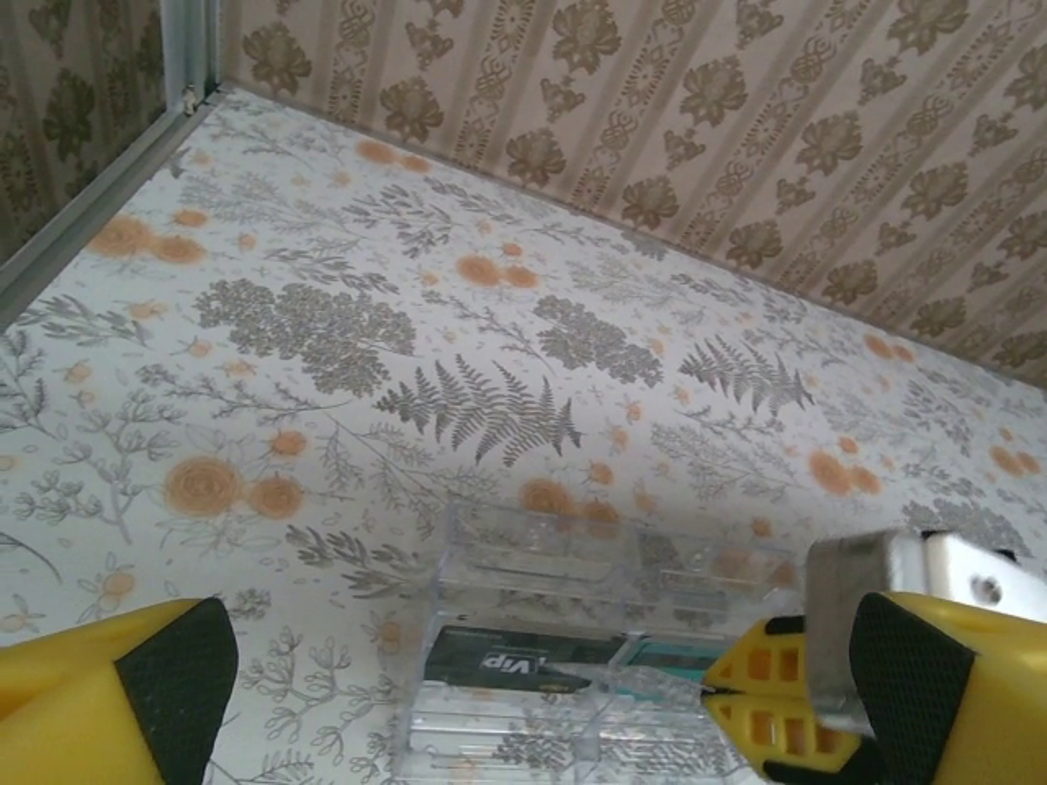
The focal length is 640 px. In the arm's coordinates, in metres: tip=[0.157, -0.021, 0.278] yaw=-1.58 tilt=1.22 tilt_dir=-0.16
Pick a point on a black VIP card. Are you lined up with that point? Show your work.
Black VIP card: pixel (485, 658)
Where the gripper would land if lowered straight down: below the picture
Error right in the picture ≈ 0.059 m
Error up in the picture ≈ 0.074 m
Picture right, in the arm's axes = (cos(yaw), sin(yaw)) = (cos(-1.58), sin(-1.58)) = (-0.009, -1.000)
Picture up, in the arm's axes = (-sin(yaw), cos(yaw)) = (1.000, -0.009)
Move = error right × picture right + error up × picture up = 0.059 × (-0.009, -1.000) + 0.074 × (1.000, -0.009) = (0.073, -0.060) m
Goal = tip + move = (0.157, -0.021) + (0.073, -0.060) = (0.230, -0.081) m
Length of the move = √(0.073² + (-0.060)²) = 0.094 m
Lined up (within 0.02 m)? 0.094 ≥ 0.02, so no
